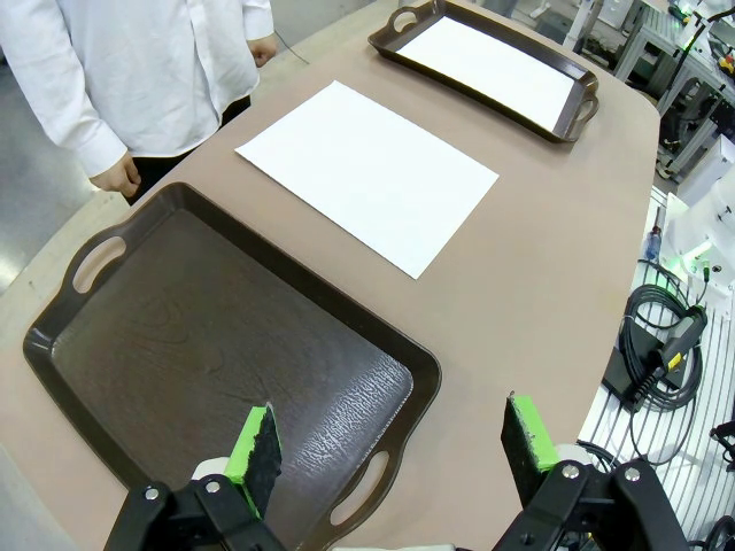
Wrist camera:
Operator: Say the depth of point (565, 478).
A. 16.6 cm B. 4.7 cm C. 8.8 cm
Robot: C.
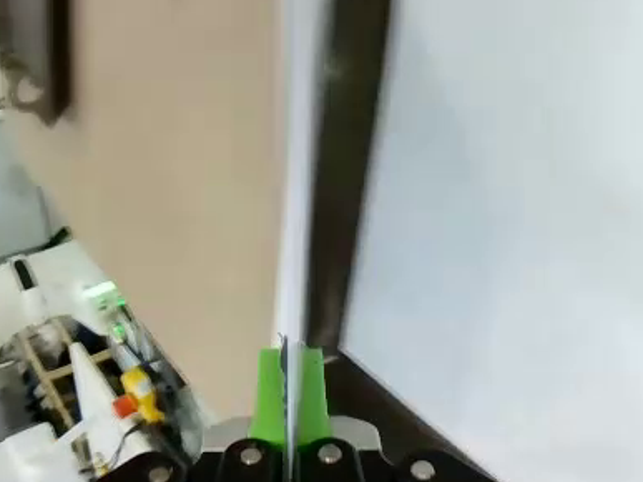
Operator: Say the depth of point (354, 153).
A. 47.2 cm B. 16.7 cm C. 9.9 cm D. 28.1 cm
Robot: D.
